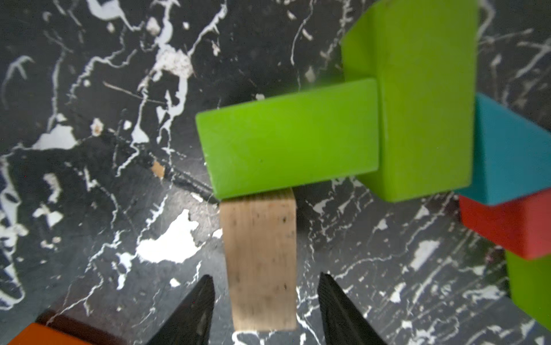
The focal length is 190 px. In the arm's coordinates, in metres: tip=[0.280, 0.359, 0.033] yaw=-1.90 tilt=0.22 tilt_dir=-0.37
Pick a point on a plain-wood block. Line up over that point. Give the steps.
Plain-wood block: at (259, 217)
Going straight down, the gripper lands at: (278, 286)
Gap right in the picture ≈ -0.009 m
Gap up in the picture ≈ 0.040 m
Picture right, in the arm's axes = (cos(yaw), sin(yaw)) = (cos(-1.90), sin(-1.90)) = (-0.323, -0.946)
Picture up, in the arm's axes = (-sin(yaw), cos(yaw)) = (0.946, -0.323)
Move = gap right × picture right + gap up × picture up = -0.009 × (-0.323, -0.946) + 0.040 × (0.946, -0.323) = (0.041, -0.004) m
Goal = tip + move = (0.280, 0.359) + (0.041, -0.004) = (0.321, 0.355) m
Distance to move = √(0.041² + (-0.004)²) = 0.041 m
Already lined up (within 0.02 m)? 0.041 ≥ 0.02, so no
